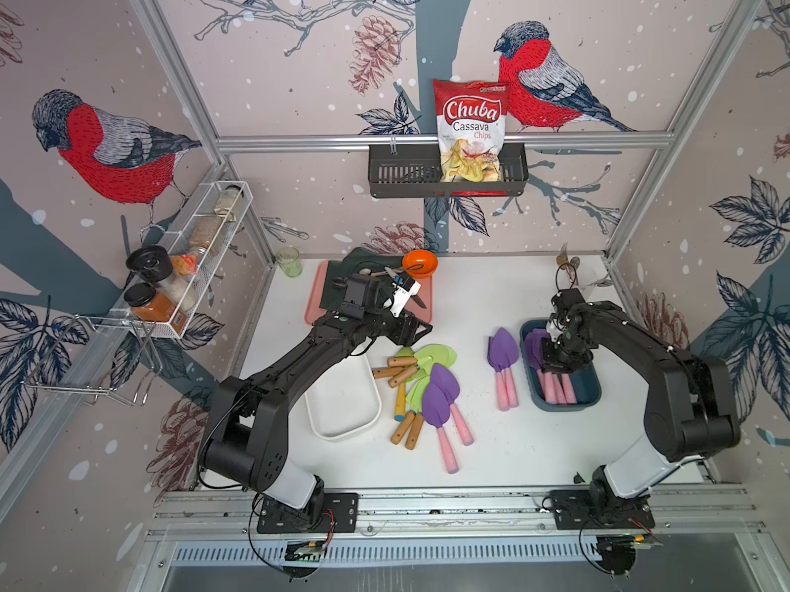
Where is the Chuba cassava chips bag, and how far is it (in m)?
(470, 116), 0.834 m
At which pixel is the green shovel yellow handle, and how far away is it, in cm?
(399, 414), 84.8 cm
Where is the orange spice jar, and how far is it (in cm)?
(146, 303), 60.2 cm
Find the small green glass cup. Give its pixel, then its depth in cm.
(289, 257), 118.0 cm
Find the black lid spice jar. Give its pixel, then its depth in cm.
(152, 263), 62.9 cm
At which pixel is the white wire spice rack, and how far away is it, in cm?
(168, 309), 64.2 cm
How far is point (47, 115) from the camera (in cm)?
55.8
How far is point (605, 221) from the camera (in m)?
1.212
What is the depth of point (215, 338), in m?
0.976
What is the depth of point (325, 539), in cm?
71.8
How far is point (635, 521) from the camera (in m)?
0.731
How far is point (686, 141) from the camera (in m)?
0.923
